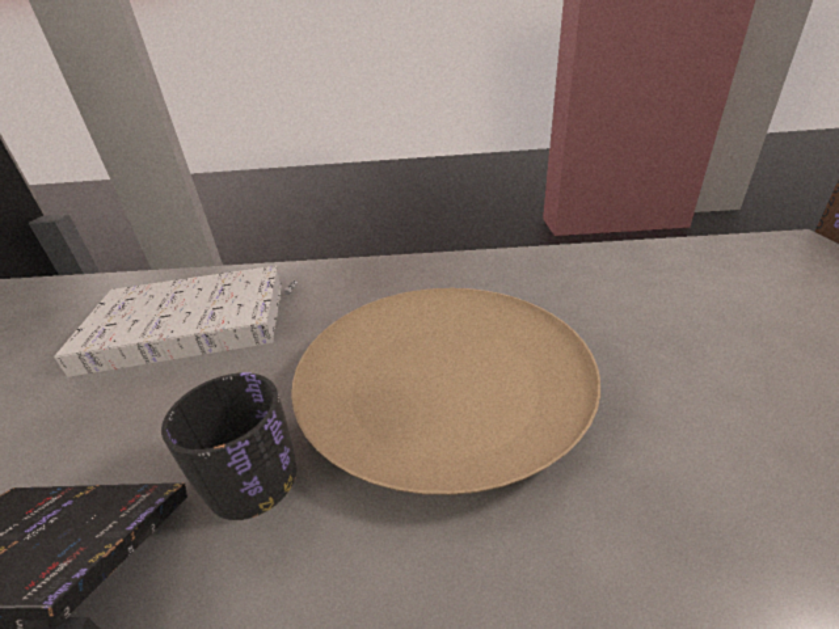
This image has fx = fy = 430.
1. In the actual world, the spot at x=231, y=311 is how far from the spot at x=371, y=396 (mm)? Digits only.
189
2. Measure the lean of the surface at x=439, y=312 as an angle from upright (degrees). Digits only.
65
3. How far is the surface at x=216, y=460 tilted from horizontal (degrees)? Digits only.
90
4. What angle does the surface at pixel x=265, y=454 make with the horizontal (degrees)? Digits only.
89
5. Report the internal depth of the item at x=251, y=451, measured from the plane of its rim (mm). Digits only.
62
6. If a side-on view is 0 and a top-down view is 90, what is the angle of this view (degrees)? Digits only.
33
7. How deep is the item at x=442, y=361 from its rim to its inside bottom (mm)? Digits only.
24
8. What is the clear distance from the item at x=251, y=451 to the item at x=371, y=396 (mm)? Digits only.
8
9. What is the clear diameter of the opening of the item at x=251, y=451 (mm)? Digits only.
60
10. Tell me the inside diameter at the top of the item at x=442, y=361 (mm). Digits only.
235
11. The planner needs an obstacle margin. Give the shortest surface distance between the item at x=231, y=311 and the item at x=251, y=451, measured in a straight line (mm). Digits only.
130
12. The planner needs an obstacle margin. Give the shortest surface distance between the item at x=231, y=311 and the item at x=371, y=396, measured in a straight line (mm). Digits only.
64
